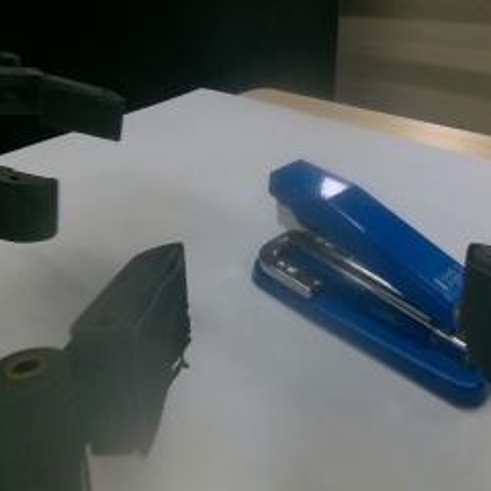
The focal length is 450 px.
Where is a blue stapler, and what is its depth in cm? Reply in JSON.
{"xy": [352, 266], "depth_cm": 21.2}
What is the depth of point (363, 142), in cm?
39.5
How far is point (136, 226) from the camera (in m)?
0.307
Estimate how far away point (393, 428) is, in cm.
17.0
